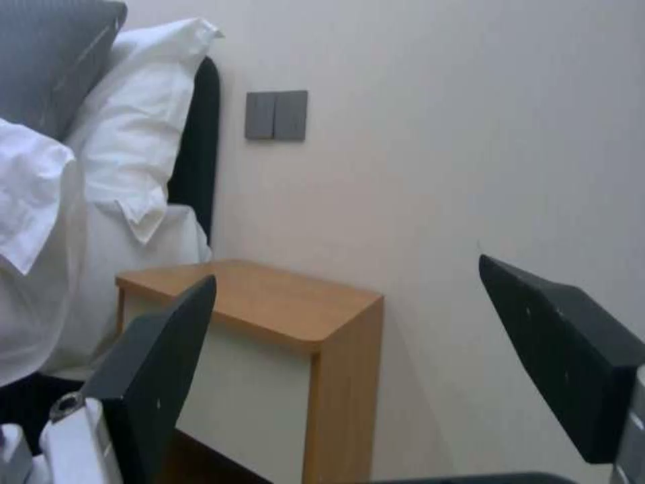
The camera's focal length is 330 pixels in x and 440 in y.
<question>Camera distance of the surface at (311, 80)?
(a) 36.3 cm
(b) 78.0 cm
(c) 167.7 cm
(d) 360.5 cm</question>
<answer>b</answer>
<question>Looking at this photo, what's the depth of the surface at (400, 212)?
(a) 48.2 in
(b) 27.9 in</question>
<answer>b</answer>
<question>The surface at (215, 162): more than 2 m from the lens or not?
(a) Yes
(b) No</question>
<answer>b</answer>
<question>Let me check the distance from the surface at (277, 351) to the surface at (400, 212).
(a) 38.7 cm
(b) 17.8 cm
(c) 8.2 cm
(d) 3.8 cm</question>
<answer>a</answer>
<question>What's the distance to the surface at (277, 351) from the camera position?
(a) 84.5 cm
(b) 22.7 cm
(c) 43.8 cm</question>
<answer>c</answer>
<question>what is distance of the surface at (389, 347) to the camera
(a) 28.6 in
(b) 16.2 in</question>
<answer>a</answer>
